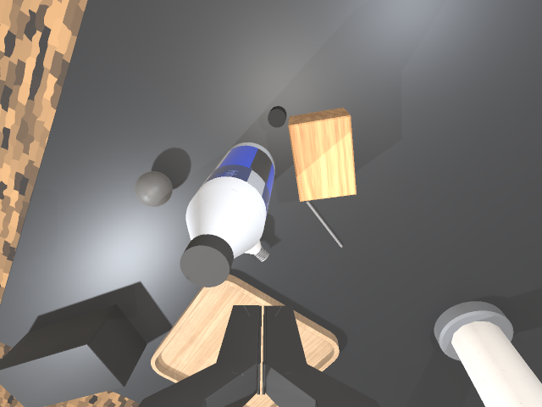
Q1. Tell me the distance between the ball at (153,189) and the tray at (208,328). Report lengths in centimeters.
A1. 23.5 centimeters

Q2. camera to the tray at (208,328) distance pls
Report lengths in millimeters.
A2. 461 millimeters

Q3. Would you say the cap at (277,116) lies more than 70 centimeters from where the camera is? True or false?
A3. false

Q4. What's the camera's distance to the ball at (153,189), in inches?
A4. 13.3 inches

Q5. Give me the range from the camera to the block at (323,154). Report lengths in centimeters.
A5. 29.2 centimeters

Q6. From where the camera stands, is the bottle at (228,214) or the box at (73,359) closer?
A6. the bottle

